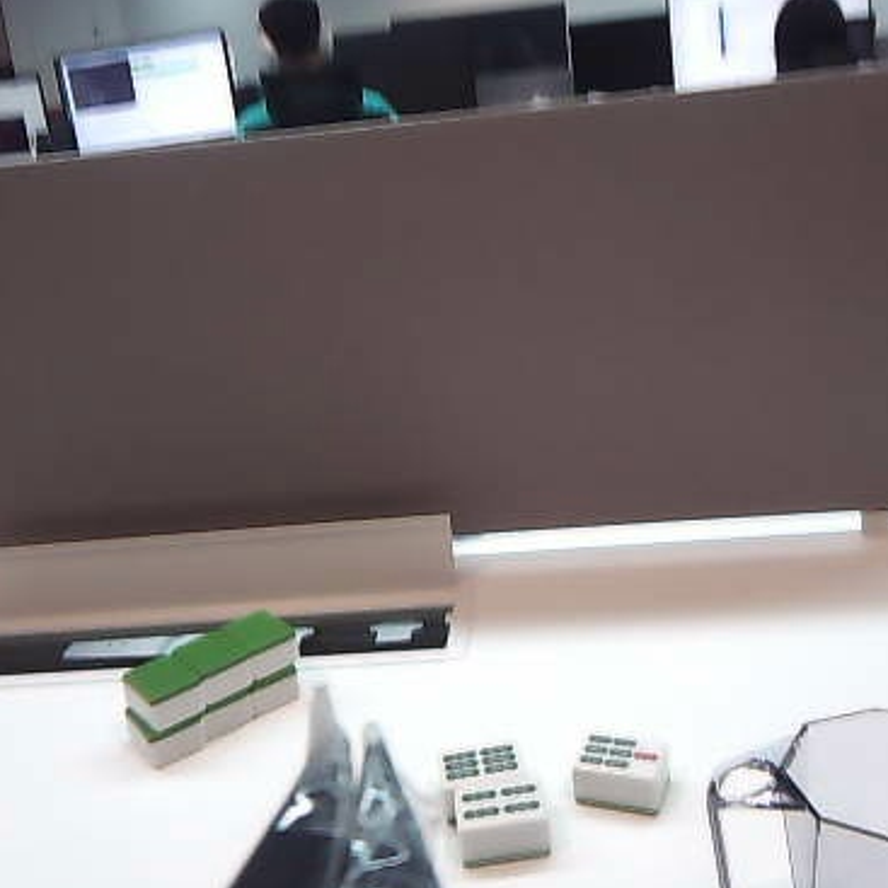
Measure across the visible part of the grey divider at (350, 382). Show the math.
Real size ≈ 29.2 cm
Endpoints: (334, 134), (360, 516)
Size in pixels = √((360 − 334)² + (516 − 134)²) = 383 px
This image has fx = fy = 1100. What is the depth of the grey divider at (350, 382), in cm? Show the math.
Depth = focal length × real size ÷ size in pixels = 1100 × 29.2 ÷ 383 = 83.9 cm
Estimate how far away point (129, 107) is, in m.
2.93
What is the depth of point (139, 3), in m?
5.15
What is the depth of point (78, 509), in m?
0.86
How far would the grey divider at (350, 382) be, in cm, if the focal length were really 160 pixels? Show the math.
Depth = focal length × real size ÷ size in pixels = 160 × 29.2 ÷ 383 = 12.2 cm
